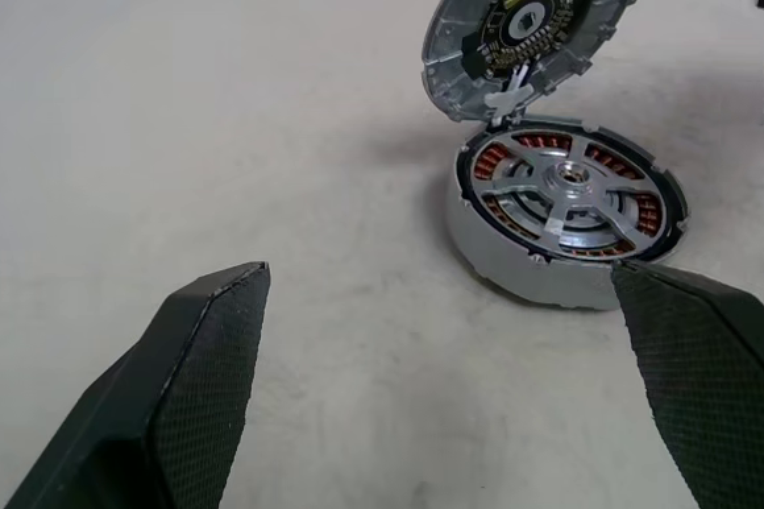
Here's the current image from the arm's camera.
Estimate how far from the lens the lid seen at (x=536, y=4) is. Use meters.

The camera is 0.162 m from the lid seen at (x=536, y=4).

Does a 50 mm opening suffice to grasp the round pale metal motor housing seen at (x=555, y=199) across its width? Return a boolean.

False

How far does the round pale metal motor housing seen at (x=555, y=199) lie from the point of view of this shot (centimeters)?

It's about 17.3 cm away.

